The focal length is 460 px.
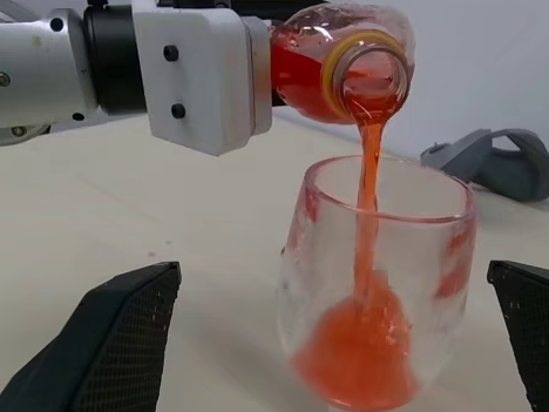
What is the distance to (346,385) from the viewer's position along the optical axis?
0.152 meters

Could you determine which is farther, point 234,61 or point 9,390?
point 234,61

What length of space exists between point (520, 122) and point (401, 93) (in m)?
0.508

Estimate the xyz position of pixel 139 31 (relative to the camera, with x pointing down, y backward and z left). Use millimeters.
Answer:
(-60, -160, 46)

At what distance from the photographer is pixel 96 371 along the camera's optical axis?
0.061 metres

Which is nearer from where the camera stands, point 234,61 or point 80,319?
point 80,319

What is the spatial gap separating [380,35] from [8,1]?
0.140 meters

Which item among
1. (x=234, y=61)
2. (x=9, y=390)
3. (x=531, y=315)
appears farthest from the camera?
(x=234, y=61)

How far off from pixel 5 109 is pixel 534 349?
0.195 metres

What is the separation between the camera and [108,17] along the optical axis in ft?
0.596

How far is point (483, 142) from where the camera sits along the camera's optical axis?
1.563 ft

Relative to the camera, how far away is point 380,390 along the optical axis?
0.152 m

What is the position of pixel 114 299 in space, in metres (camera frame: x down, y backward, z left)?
(0.015, -0.074, 0.026)

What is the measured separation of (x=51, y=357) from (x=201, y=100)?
0.351 feet

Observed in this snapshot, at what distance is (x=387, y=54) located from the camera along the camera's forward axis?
151 millimetres

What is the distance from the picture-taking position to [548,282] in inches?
3.14

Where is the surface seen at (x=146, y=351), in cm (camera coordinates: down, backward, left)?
(2.6, -7.9, 2.3)

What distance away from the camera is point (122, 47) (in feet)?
0.589

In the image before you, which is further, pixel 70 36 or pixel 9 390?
pixel 70 36

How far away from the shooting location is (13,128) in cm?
19.3

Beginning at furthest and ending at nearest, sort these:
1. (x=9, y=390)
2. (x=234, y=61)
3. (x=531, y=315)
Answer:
(x=234, y=61) → (x=531, y=315) → (x=9, y=390)

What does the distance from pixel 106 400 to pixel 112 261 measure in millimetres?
343
